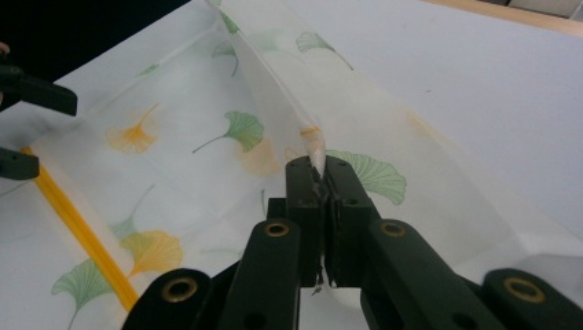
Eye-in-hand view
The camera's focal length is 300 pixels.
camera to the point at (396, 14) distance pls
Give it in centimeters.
32.4
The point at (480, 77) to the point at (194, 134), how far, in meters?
0.252
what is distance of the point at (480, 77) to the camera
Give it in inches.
10.0
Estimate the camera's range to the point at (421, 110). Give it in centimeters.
24.1
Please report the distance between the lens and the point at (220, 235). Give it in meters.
0.204
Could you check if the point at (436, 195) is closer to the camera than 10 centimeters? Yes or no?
No
